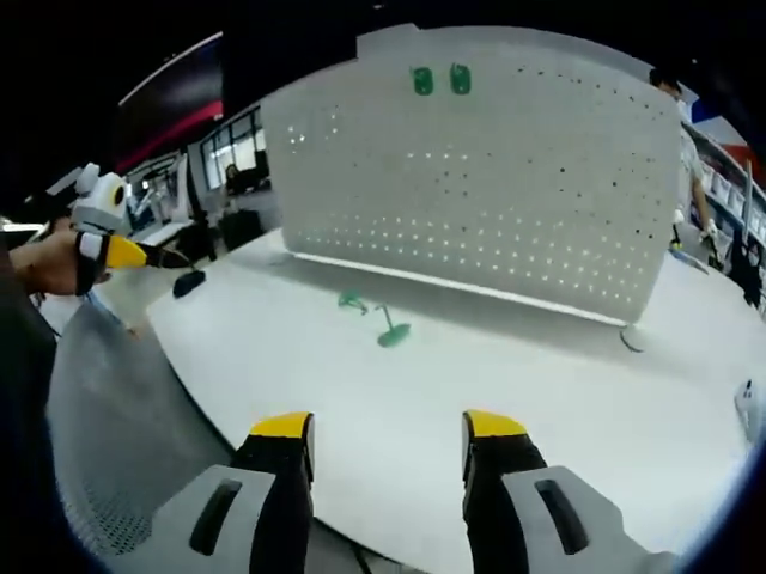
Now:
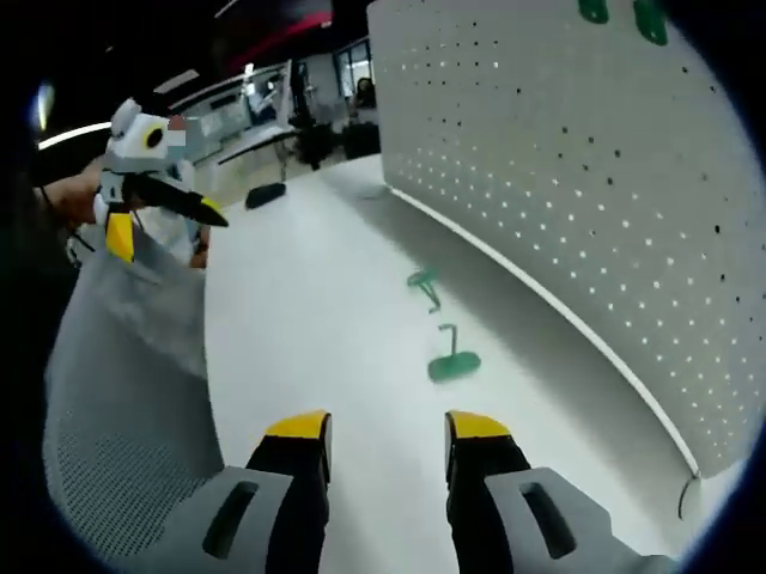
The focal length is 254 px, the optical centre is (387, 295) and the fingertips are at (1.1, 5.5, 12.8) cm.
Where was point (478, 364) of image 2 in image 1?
[412, 329]
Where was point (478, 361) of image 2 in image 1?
[412, 327]
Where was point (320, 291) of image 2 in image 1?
[274, 330]
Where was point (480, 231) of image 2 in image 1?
[383, 261]
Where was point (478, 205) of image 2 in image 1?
[380, 243]
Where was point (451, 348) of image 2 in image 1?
[388, 324]
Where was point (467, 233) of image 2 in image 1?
[371, 267]
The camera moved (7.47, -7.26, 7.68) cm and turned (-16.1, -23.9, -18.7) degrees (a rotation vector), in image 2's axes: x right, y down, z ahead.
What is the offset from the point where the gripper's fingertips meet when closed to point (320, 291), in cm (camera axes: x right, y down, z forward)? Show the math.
In image 1: (274, 330)
Lens distortion: too large to triangulate
Depth by eye ≈ 28.2 cm
Right of the camera ≈ -7.7 cm
Down from the camera ≈ -0.5 cm
Offset = (right, down, depth) − fingertips = (-7.7, -0.5, 28.2) − (1.1, 5.5, 12.8) = (-8.8, -6.0, 15.4) cm
Between the fingers? no
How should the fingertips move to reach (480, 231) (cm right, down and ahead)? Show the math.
In image 1: (383, 261)
Lens distortion: too large to triangulate
Depth by eye ≈ 30.0 cm
Right of the camera ≈ 11.8 cm
Down from the camera ≈ -8.2 cm
Offset = (right, down, depth) − fingertips = (11.8, -8.2, 30.0) − (1.1, 5.5, 12.8) = (10.7, -13.7, 17.2) cm
Between the fingers? no
